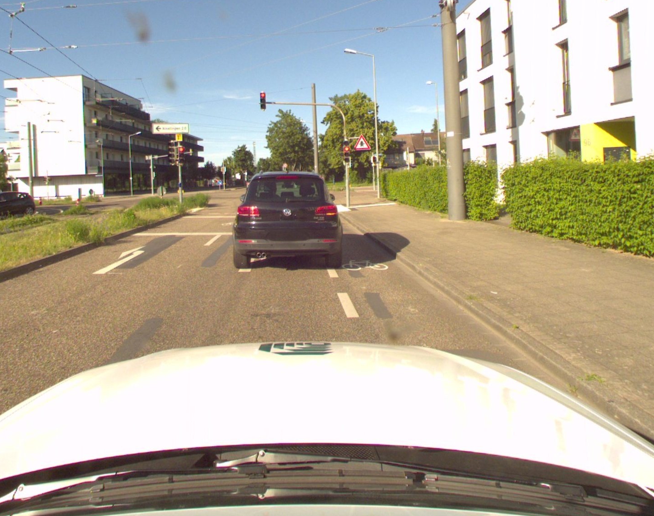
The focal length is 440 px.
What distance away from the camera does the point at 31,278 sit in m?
6.73

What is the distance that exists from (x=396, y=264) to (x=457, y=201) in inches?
240

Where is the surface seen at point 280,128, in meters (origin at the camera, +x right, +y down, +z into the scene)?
(-7.56, -20.34, 67.34)

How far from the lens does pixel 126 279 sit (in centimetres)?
670

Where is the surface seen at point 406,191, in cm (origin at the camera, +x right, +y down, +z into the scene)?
(337, -291, 1940)

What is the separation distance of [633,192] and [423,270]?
3434 millimetres

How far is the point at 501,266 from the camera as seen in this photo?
22.6ft

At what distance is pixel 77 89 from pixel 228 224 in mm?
52689

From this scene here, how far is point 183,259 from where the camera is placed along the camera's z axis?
27.3 ft

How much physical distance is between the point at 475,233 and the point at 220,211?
13.6m

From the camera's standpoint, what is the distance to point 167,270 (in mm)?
7296

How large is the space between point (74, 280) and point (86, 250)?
298 cm

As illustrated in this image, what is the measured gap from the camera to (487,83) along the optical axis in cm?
1903

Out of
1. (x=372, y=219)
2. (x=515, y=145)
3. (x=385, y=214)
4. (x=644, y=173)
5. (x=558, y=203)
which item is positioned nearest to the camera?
(x=644, y=173)

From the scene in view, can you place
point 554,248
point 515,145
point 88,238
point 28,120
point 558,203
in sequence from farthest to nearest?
point 28,120
point 515,145
point 88,238
point 558,203
point 554,248

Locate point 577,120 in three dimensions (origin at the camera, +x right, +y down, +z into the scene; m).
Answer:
(7.49, -4.13, 13.46)

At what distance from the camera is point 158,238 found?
36.7 feet

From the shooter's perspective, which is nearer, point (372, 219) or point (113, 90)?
point (372, 219)

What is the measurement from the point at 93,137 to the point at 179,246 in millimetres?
57502

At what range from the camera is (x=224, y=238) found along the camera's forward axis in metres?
11.4

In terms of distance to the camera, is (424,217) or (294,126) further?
(294,126)

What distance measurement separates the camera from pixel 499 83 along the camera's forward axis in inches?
692

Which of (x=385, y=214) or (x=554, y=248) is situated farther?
(x=385, y=214)
